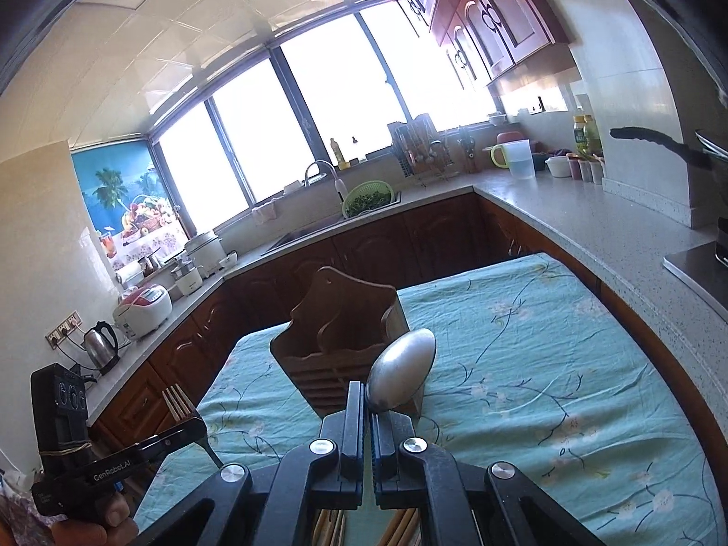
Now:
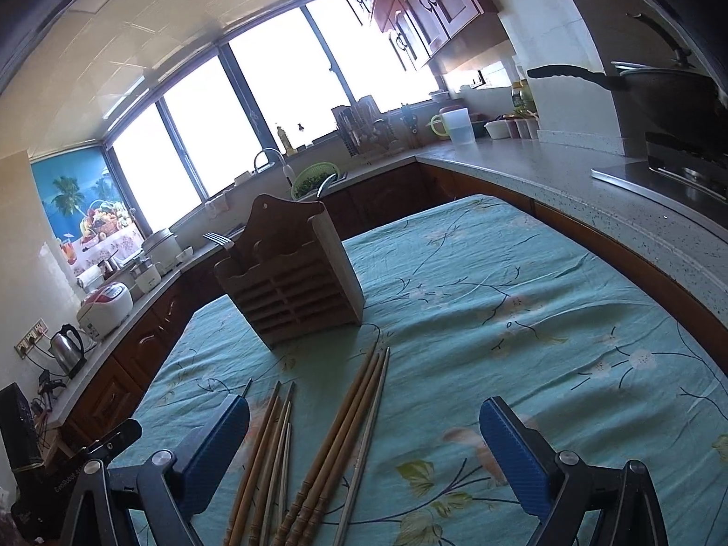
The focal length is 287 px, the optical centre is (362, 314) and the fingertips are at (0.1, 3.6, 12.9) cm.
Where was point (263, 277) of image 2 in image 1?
[325, 366]
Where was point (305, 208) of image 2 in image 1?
[372, 291]
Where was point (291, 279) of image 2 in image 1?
[355, 373]
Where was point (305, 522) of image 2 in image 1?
out of view
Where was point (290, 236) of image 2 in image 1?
[355, 318]
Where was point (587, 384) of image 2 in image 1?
[611, 525]
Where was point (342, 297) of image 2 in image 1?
[406, 394]
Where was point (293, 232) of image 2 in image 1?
[358, 313]
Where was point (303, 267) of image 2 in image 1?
[368, 365]
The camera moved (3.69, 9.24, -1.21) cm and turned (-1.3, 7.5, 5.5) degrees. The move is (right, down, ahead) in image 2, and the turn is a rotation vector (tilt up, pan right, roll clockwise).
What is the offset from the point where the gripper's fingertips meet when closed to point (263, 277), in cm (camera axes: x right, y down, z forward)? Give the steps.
Same point in image 1: (325, 366)
Lens distortion: small
Corrected for the turn = (325, 366) rotated by (1.3, -7.5, -5.5) degrees = (291, 366)
Disparity in y = 366 − 277 = 89 px
Pixels from centre = 366 − 314 = 52 px
Depth = (focal length × move down − pixels from centre × move ahead) ÷ disparity = (287 × 9.24 − 52 × (-1.21)) ÷ 89 = (2651.88 − (-62.92)) ÷ 89 = 2714.8 ÷ 89 = 30.5 cm
Right of the camera ≈ -11.0 cm
Down from the camera ≈ -4.1 cm
Offset = (right, down, depth) − fingertips = (-11.0, -4.1, 30.5) − (0.1, 3.6, 12.9) = (-11.1, -7.7, 17.6) cm
Between the fingers? no
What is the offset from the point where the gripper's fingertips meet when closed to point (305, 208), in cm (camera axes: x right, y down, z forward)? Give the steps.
Same point in image 1: (372, 291)
Lens distortion: too large to triangulate
Depth ≈ 31.0 cm
Right of the camera ≈ -6.6 cm
Down from the camera ≈ -12.1 cm
Offset = (right, down, depth) − fingertips = (-6.6, -12.1, 31.0) − (0.1, 3.6, 12.9) = (-6.7, -15.7, 18.1) cm
Between the fingers? no
